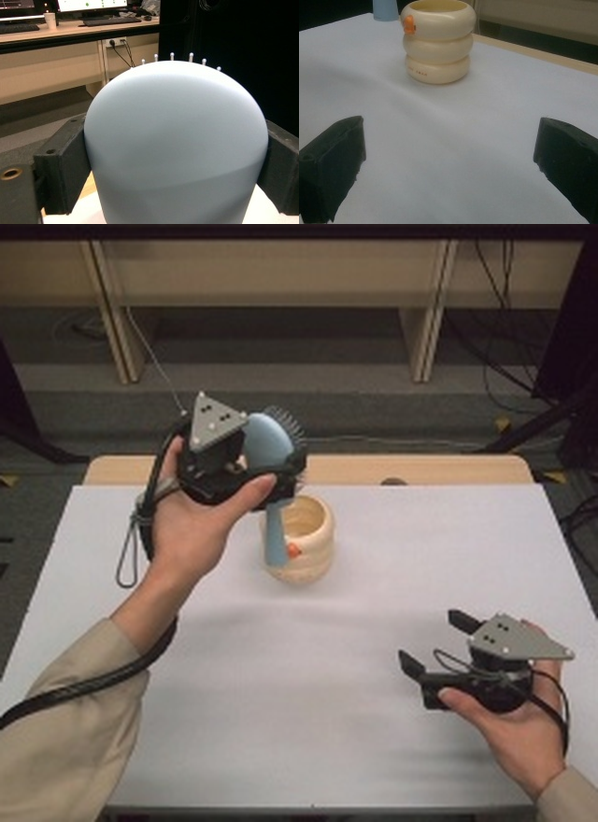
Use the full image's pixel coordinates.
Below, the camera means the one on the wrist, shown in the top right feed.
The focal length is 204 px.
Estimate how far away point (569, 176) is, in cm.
7.5
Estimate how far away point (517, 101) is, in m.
0.277
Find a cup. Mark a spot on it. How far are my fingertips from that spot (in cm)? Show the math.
Where the fingertips would meet: pixel (446, 123), depth ≈ 11.2 cm
Cup: pixel (438, 41), depth ≈ 26.4 cm
Ahead = object depth - fingertip depth = 26.4 - 11.2 = 15.2 cm
Right of the fingertips ≈ 0.2 cm
Down from the fingertips ≈ -9.8 cm
Straight-line distance = √(ahead² + right² + down²) = √(15.2² + 0.2² + (-9.8)²) = 18.1 cm
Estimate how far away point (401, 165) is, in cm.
19.8
